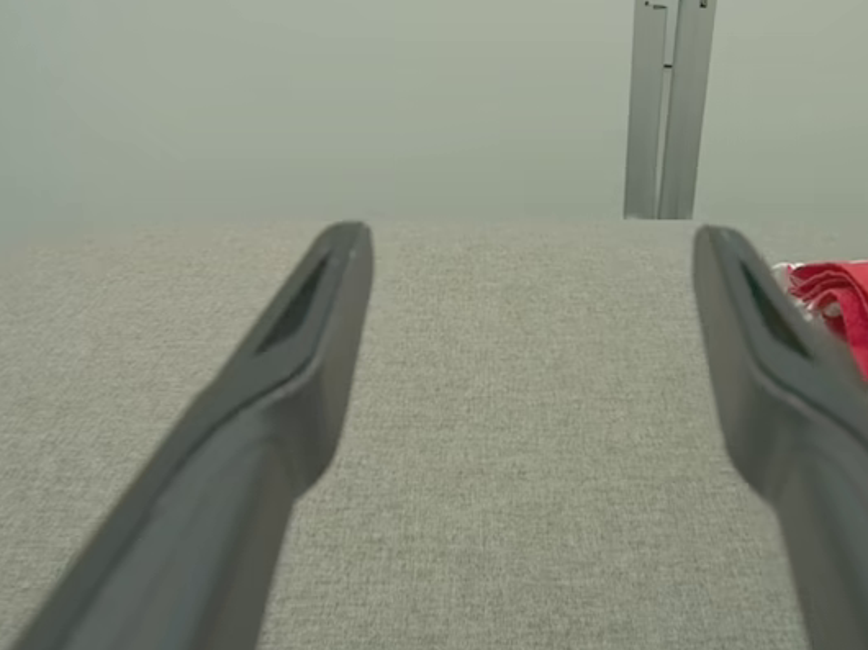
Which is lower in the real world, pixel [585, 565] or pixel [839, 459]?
Pixel [585, 565]
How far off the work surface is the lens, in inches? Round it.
Approx. 9 inches
